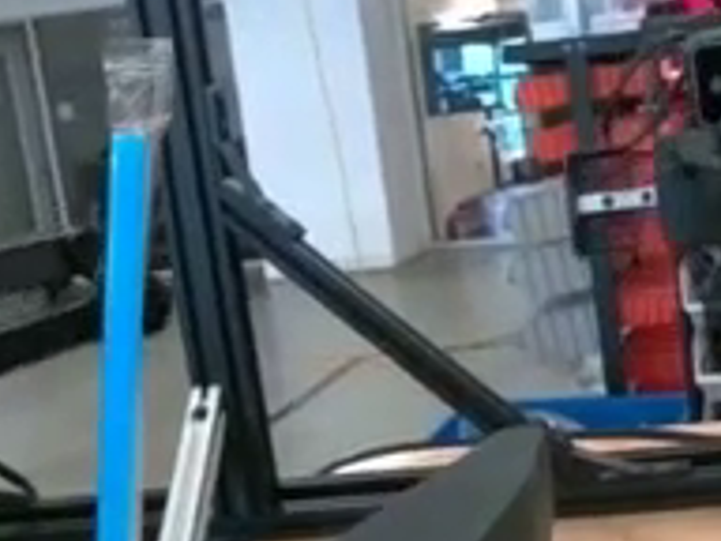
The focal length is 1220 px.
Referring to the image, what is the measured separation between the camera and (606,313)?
281.7 centimetres

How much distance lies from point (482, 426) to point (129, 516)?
1.689 ft

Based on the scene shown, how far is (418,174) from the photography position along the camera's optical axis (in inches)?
212.46

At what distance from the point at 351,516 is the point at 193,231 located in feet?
0.687

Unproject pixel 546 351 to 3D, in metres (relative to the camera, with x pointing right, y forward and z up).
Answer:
(0.473, 3.063, -0.204)

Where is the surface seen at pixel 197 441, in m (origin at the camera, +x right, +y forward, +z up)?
(-0.096, 0.809, -0.107)

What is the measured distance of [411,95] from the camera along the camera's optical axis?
17.667 feet

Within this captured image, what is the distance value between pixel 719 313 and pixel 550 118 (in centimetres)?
222.8

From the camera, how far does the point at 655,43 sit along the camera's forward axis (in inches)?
93.90

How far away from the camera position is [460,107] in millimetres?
5286

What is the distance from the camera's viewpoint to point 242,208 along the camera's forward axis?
0.807m

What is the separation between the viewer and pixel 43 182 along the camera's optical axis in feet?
17.702

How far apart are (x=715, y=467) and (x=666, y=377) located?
202.8cm

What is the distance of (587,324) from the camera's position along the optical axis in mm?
2931

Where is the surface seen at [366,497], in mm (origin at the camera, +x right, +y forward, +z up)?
(8, 844, -153)

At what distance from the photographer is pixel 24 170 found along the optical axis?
5.415m
